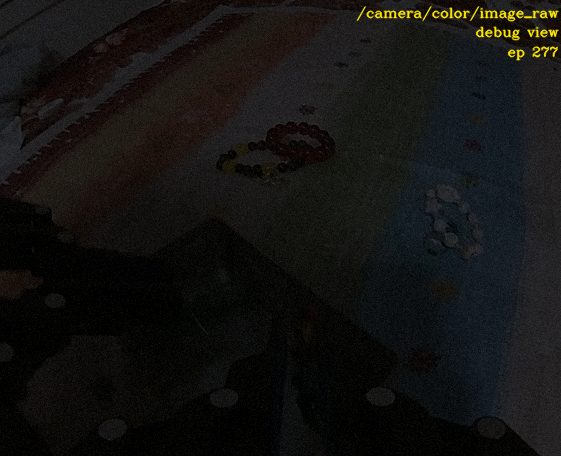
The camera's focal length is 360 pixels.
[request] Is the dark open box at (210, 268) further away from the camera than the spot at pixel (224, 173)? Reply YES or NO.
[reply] NO.
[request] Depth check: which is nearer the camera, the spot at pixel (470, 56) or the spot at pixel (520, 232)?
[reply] The spot at pixel (520, 232).
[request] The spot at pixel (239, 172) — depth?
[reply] About 343 millimetres.
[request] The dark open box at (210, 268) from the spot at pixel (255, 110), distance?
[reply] About 250 millimetres.
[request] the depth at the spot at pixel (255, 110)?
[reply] About 419 millimetres.
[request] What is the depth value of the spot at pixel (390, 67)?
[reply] About 452 millimetres.
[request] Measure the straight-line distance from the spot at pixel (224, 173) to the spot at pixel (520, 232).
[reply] About 279 millimetres.
